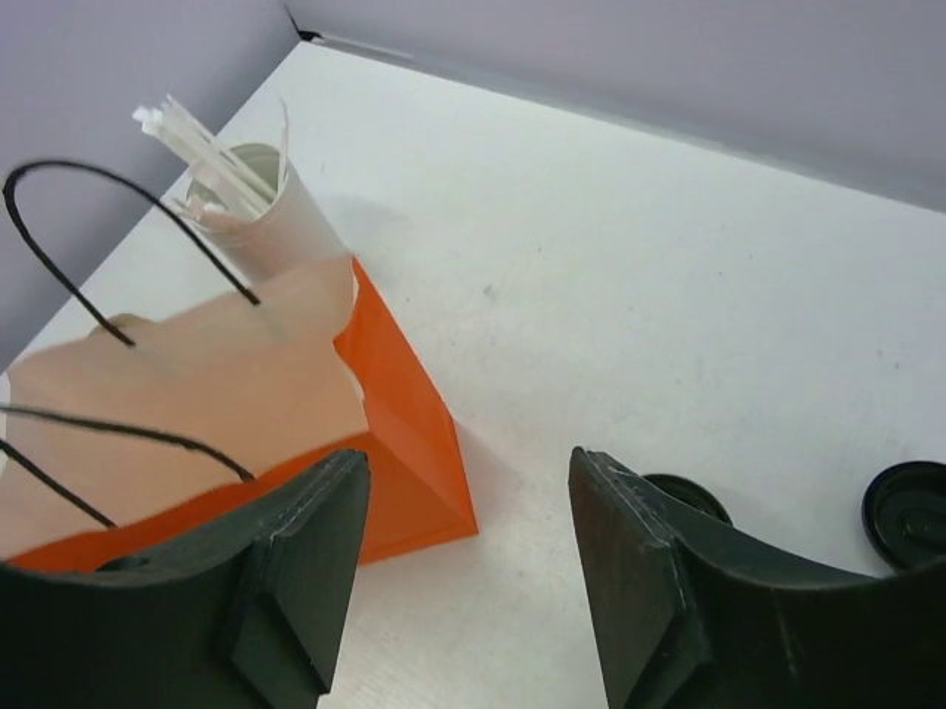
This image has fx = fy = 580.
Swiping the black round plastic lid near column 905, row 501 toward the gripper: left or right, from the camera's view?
left
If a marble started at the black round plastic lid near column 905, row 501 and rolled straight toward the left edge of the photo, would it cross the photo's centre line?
yes
